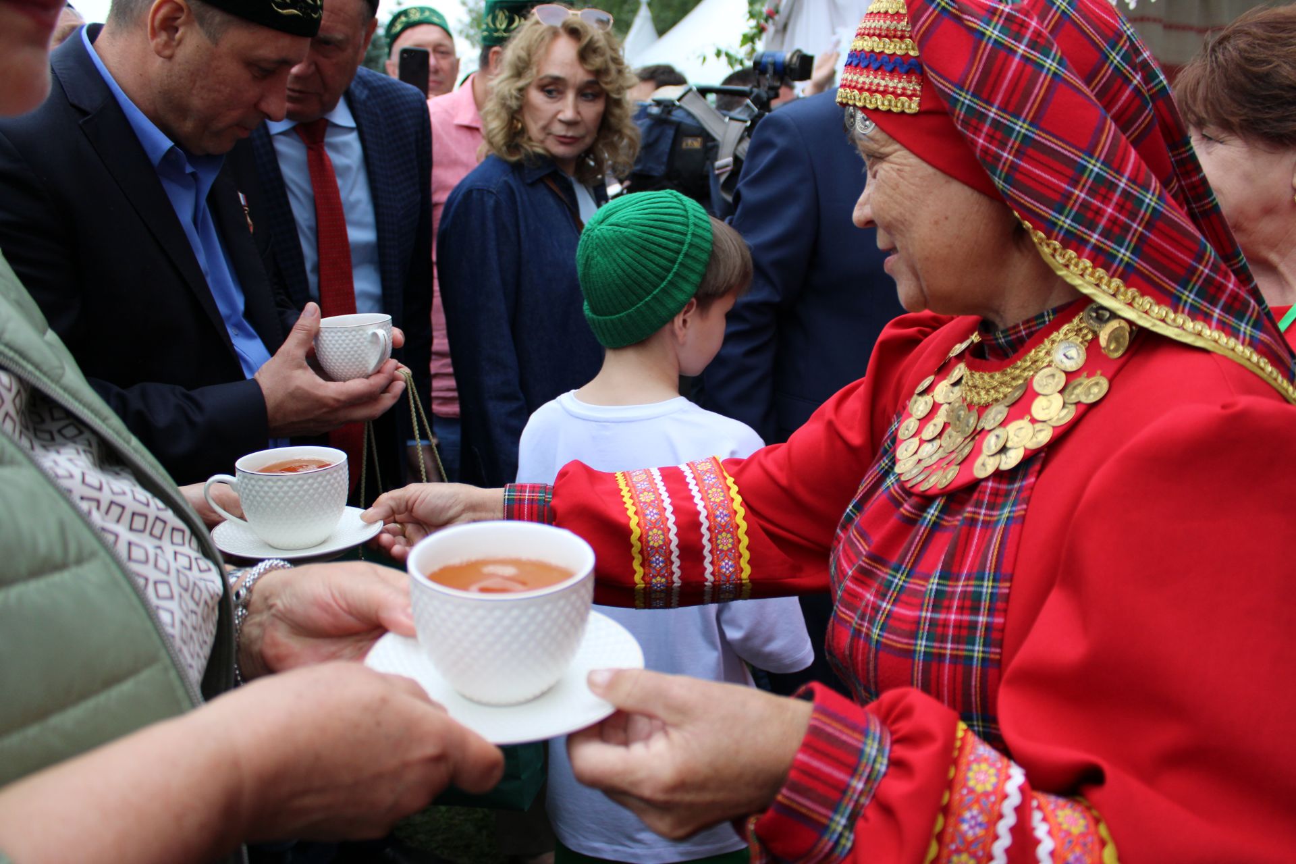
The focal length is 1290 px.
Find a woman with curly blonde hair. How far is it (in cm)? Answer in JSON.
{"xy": [530, 229], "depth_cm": 156.9}
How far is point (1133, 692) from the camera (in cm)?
67.1
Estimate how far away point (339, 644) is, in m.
0.800
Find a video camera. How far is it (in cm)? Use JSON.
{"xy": [709, 131], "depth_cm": 223.6}
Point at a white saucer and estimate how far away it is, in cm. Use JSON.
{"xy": [533, 713], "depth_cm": 68.9}
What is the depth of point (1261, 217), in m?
1.080
